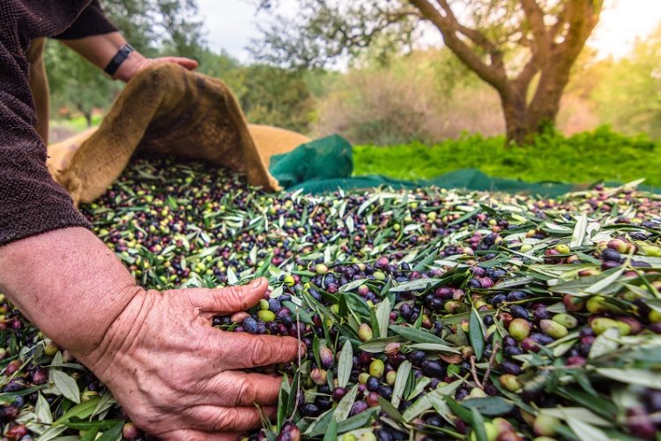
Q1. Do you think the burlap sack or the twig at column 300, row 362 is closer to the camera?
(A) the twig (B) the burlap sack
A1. A

